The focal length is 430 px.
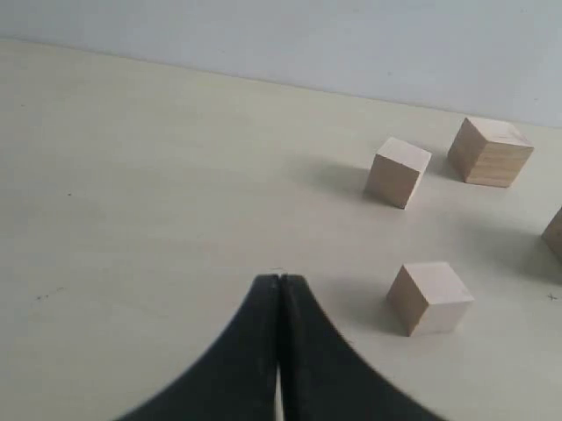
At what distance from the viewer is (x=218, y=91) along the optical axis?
611 mm

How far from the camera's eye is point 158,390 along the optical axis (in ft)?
0.867

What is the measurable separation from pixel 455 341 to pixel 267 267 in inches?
6.07

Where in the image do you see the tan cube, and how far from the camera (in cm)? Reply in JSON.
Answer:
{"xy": [490, 151], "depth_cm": 49.9}

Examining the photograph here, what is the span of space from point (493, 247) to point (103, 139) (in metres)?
0.418

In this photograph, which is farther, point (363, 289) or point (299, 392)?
point (363, 289)

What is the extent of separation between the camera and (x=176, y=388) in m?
0.066

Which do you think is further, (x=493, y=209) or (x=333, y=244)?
(x=493, y=209)

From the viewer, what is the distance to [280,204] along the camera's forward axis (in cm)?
42.8

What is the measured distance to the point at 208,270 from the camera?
34.5 cm

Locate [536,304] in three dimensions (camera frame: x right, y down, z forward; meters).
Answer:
(0.223, 0.098, 0.378)

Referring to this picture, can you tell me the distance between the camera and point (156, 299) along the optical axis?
1.034 feet

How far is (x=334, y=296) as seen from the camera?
344mm

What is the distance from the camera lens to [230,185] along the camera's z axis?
1.441 ft

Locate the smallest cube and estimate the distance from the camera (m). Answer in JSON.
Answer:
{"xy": [429, 296], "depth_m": 0.310}

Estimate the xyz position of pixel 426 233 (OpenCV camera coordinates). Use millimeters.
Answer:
(146, 42, 431)

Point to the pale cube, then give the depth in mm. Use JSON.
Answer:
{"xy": [399, 170], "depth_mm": 437}

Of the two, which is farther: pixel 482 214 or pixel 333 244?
pixel 482 214

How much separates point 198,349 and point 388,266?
0.181 metres

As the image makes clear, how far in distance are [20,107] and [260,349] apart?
1.696 ft
